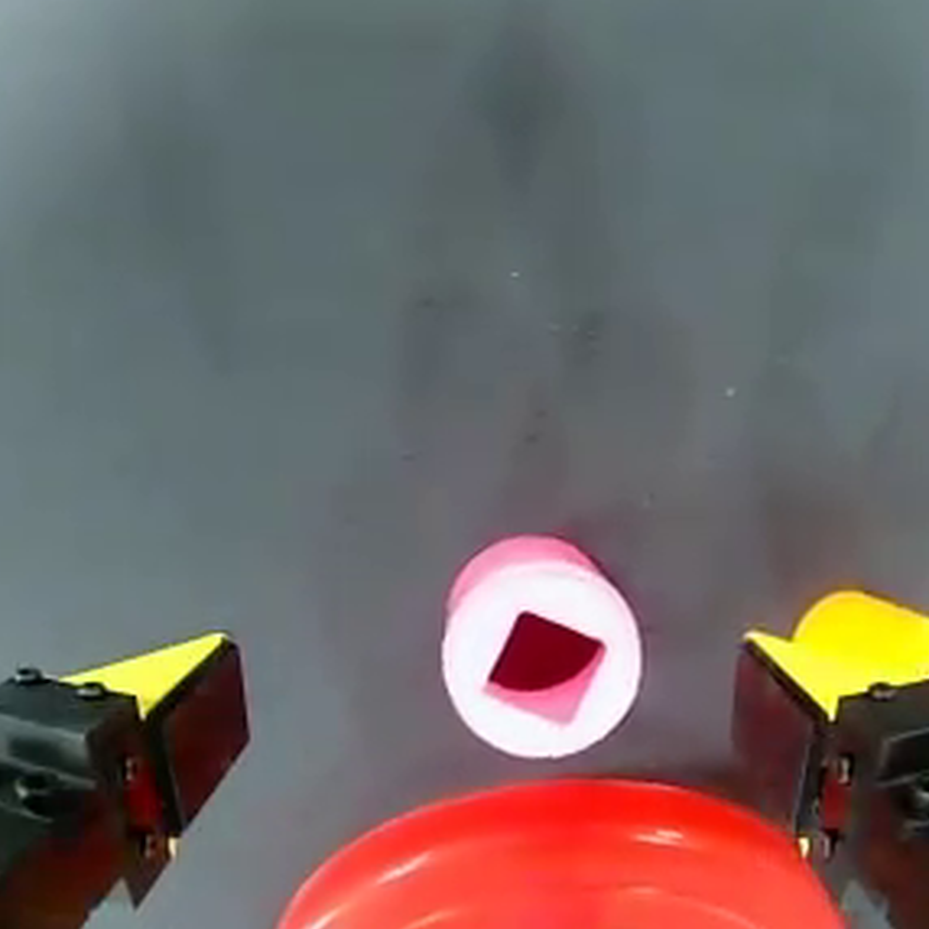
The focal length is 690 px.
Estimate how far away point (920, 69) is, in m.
0.184
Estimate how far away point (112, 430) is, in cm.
16.8
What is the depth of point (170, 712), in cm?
8.2
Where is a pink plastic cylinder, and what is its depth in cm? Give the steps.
Position in the image: (540, 638)
Opposite edges: (443, 646), (638, 646)
Size in the image = 638 - 443 = 195 px
Actual size: about 3.3 cm
Distance from the camera = focal length * actual size / size in the image = 690 * 3.3 / 195 = 11.7 cm
